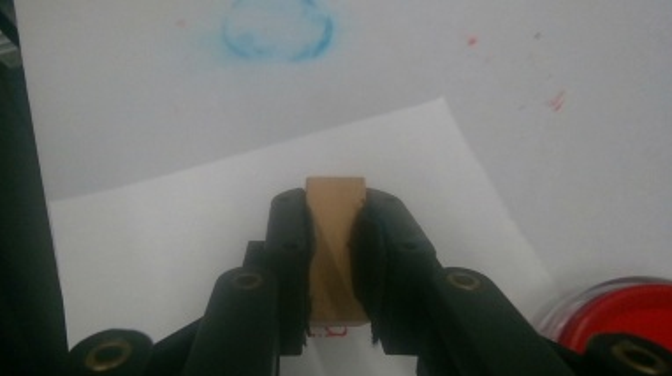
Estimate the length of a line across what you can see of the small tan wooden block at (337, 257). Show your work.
True span ≈ 3.8 cm
Edges: (336, 177), (338, 325)
Span in the image = √((338 − 336)² + (325 − 177)²) = 148 px
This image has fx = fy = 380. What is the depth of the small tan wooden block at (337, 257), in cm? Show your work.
Depth = focal length × true span ÷ span in the image = 380 × 3.8 ÷ 148 = 9.8 cm
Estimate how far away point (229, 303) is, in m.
0.07
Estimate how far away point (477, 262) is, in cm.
12.6
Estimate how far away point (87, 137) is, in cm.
14.4
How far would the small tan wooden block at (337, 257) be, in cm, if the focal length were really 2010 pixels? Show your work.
Depth = focal length × true span ÷ span in the image = 2010 × 3.8 ÷ 148 = 51.6 cm
